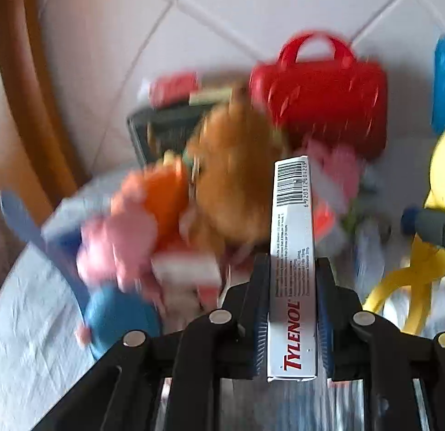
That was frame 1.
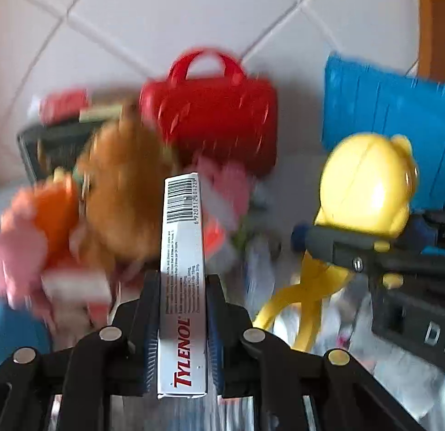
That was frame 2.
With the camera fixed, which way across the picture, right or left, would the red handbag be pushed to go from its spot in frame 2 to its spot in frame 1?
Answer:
right
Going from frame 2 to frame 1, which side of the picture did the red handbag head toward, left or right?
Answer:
right
